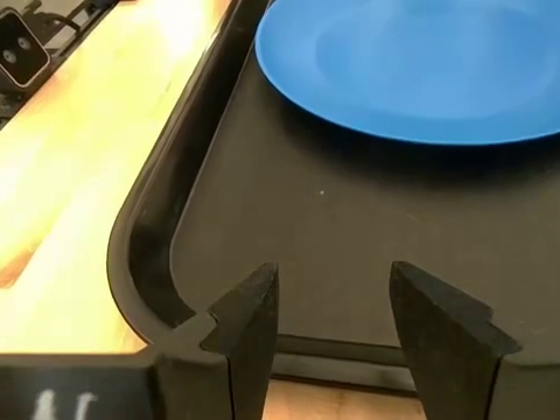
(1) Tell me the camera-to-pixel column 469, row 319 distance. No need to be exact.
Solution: Depth: 7 centimeters.
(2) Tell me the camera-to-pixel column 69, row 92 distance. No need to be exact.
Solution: Depth: 29 centimeters.
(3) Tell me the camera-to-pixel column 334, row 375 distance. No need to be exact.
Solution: Depth: 12 centimeters.
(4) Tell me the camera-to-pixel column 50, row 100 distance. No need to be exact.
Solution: Depth: 28 centimeters.
